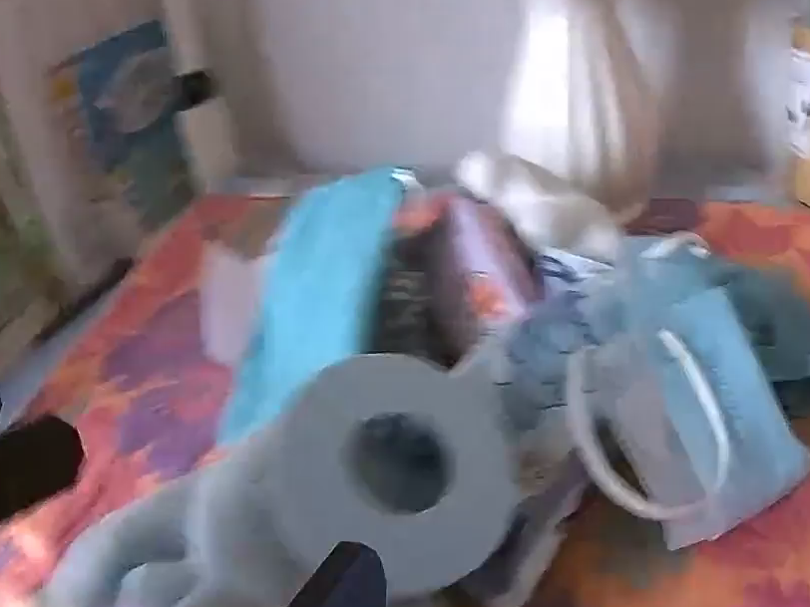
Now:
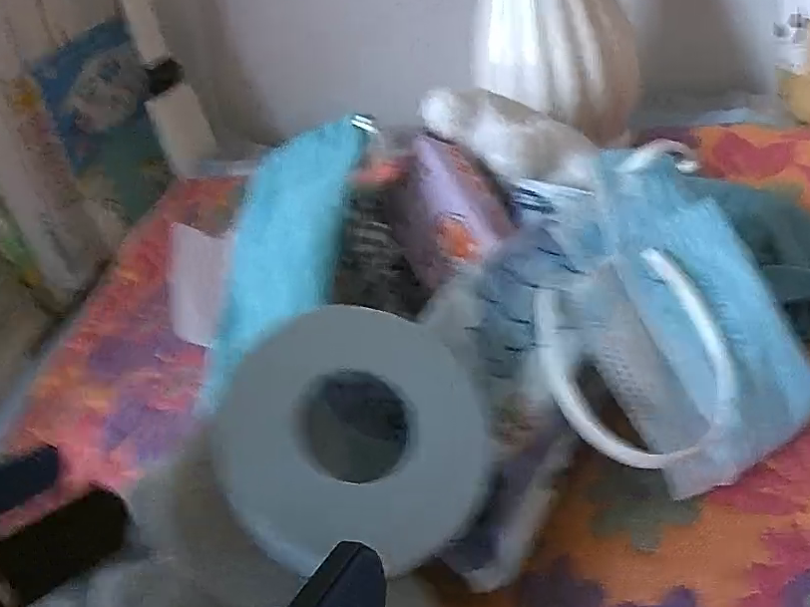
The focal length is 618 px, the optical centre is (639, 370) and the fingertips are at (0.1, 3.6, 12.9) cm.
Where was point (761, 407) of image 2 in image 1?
[750, 472]
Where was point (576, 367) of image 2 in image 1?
[594, 426]
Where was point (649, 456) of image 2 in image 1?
[655, 509]
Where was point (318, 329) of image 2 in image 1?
[369, 374]
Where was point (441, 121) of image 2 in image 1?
[477, 183]
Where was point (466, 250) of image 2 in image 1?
[492, 307]
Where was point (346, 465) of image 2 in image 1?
[392, 498]
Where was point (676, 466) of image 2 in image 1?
[676, 519]
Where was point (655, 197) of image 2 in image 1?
[672, 283]
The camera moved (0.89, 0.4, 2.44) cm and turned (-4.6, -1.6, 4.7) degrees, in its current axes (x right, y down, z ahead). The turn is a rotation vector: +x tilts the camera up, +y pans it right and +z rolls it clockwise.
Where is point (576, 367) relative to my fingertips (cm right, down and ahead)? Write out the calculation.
Match in image 1: (594, 426)
Lens distortion: small
Without the rotation = (594, 426) rotated by (4.6, 1.6, -4.7) degrees = (614, 379)
Shift in x = 614 − 576 = 38 px
Pixels from centre = 614 − 639 = -25 px
Depth = (focal length × move right − pixels from centre × move ahead) / shift = (618 × 0.89 − (-25) × 2.44) / 38 = (550.02 − (-61)) / 38 = 611.02 / 38 = 16.1 cm
Right of the camera = (x − centre x) × depth / focal length = (576 − 639) × 16.1 / 618 = -1.6 cm
Down from the camera = (y − centre y) × depth / focal length = (367 − 370) × 16.1 / 618 = -0.1 cm
From the fingertips = (right, down, depth) − fingertips = (-1.6, -0.1, 16.1) − (0.1, 3.6, 12.9) = (-1.7, -3.7, 3.2) cm
Between the fingers? no
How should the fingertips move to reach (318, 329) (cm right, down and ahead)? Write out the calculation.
Match in image 1: (369, 374)
Lens distortion: too large to triangulate
Depth by eye ≈ 13.8 cm
Right of the camera ≈ -7.9 cm
Down from the camera ≈ -1.0 cm
From the fingertips = (right, down, depth) − fingertips = (-7.9, -1.0, 13.8) − (0.1, 3.6, 12.9) = (-8.0, -4.6, 0.9) cm
Between the fingers? no
